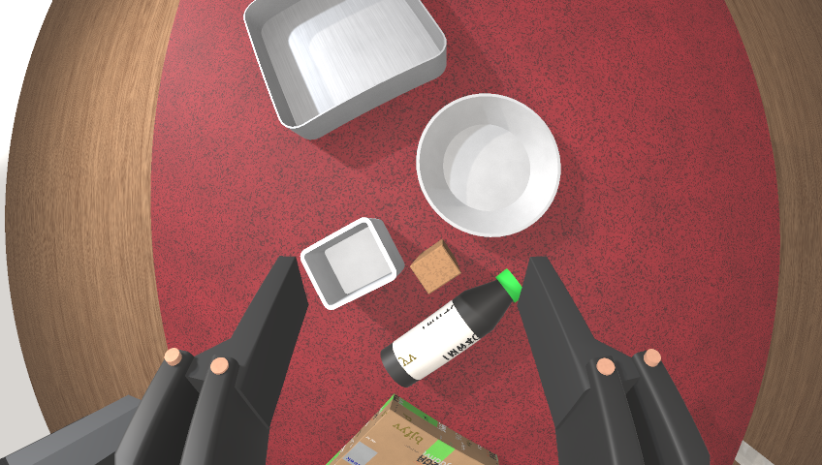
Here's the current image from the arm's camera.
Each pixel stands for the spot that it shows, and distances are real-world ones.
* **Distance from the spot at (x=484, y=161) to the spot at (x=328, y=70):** 20 centimetres
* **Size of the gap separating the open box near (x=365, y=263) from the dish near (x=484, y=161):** 5 centimetres
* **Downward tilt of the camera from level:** 84°
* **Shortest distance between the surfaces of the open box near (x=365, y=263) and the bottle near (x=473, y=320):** 5 centimetres
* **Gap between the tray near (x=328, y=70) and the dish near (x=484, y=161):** 4 centimetres
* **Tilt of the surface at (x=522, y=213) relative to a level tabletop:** 46°
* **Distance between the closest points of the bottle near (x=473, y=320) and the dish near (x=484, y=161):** 3 centimetres
